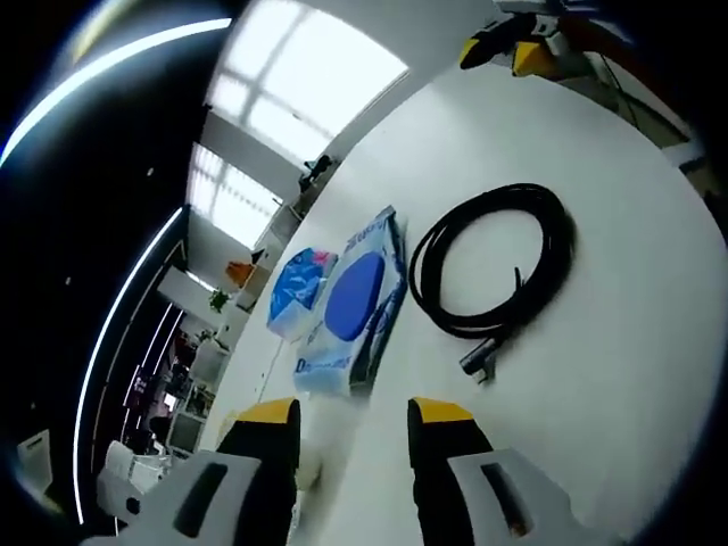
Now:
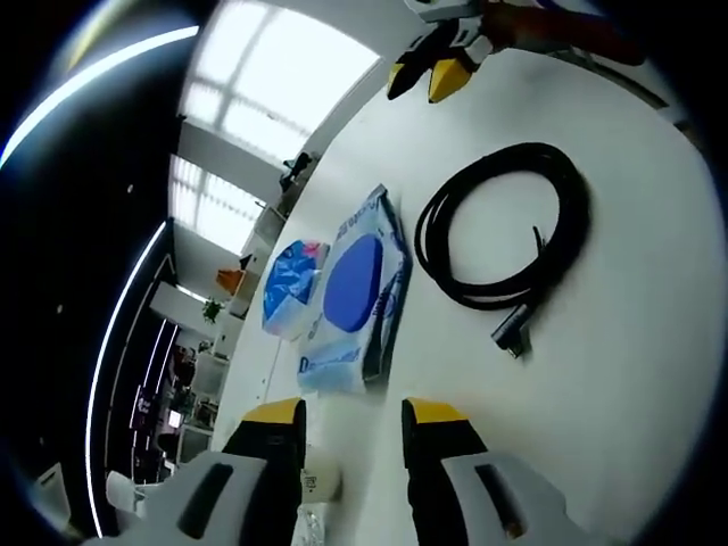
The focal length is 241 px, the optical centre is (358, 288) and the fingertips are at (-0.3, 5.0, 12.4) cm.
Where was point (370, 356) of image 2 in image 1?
[359, 365]
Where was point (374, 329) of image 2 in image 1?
[365, 341]
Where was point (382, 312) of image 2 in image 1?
[375, 327]
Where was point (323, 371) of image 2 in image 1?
[317, 373]
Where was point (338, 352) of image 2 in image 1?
[332, 357]
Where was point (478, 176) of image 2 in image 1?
[476, 211]
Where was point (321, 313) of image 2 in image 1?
[321, 320]
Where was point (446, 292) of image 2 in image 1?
[432, 318]
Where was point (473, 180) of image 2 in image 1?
[472, 213]
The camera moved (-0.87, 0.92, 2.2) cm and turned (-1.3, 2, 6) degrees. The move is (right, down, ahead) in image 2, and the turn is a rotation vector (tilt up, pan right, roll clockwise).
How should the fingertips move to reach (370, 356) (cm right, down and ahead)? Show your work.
In image 1: (359, 365)
Lens distortion: small
Without the rotation = (359, 365) rotated by (1.3, -2, -6) degrees = (358, 359)
Disparity in x = 358 - 370 = -12 px
Pixels from centre = 358 - 358 = 0 px
Depth = (focal length * move right - pixels from centre * move ahead) / disparity = (241 * (-0.87) - 0 * 2.2) / (-12) = (-209.67 - 0) / (-12) = -209.67 / (-12) = 17.5 cm
Right of the camera: about 0.9 cm
Down from the camera: about 5.1 cm
Offset = (right, down, depth) - fingertips = (0.9, 5.1, 17.5) - (-0.3, 5.0, 12.4) = (1.2, 0.1, 5.1) cm
Between the fingers? no
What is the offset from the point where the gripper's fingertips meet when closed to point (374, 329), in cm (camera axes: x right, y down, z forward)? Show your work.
In image 1: (365, 341)
Lens distortion: too large to triangulate
Estimated depth: about 18.1 cm
Right of the camera = (x - centre x) * depth / focal length = (374 - 358) * 18.1 / 241 = 1.2 cm
Down from the camera = (y - centre y) * depth / focal length = (329 - 288) * 18.1 / 241 = 3.1 cm
Offset = (right, down, depth) - fingertips = (1.2, 3.1, 18.1) - (-0.3, 5.0, 12.4) = (1.5, -1.9, 5.7) cm
Between the fingers? no
